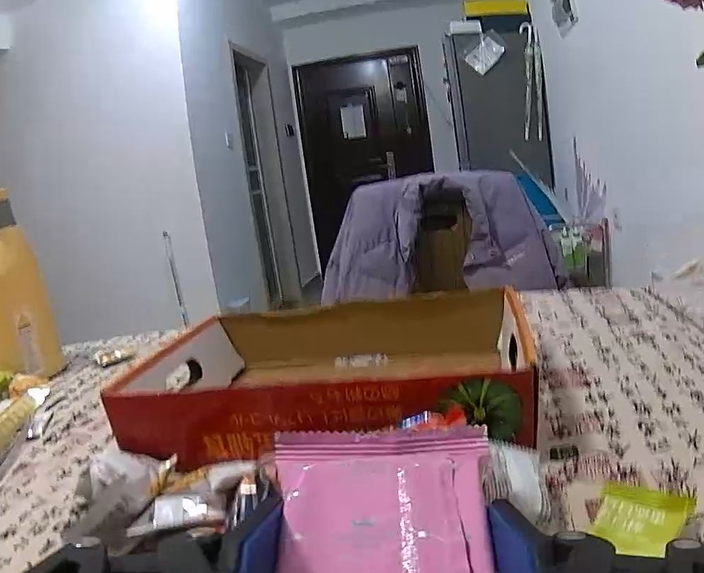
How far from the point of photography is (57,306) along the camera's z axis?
124.54 inches

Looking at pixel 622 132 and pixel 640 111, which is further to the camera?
pixel 622 132

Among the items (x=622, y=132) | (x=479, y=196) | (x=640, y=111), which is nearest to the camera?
(x=479, y=196)

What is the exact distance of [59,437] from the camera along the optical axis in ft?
1.616

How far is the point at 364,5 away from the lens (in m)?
4.425

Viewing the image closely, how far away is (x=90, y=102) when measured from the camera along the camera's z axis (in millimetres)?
2848

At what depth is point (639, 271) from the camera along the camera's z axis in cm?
163.0

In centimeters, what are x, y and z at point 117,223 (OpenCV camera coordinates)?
(-140.9, -42.6, 298.7)

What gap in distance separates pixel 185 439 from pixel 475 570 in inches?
12.32

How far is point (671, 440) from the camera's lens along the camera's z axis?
0.319 m

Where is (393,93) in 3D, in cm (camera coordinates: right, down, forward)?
(36.1, -181.1, 471.9)

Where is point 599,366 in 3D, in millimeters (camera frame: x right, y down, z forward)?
(237, 70, 465)

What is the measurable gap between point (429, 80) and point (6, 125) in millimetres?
3523

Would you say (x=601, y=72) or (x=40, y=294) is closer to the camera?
(x=40, y=294)

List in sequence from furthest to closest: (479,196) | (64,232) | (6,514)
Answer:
(64,232)
(479,196)
(6,514)

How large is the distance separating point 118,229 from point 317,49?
2.718m

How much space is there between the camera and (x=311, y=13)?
444.5 centimetres

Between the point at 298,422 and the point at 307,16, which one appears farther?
the point at 307,16

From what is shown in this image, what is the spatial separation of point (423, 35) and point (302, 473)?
197.47 inches

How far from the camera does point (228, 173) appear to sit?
3356 millimetres

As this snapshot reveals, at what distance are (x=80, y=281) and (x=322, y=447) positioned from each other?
3427 millimetres

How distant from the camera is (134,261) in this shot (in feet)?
9.926

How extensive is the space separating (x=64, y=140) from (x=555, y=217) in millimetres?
2872
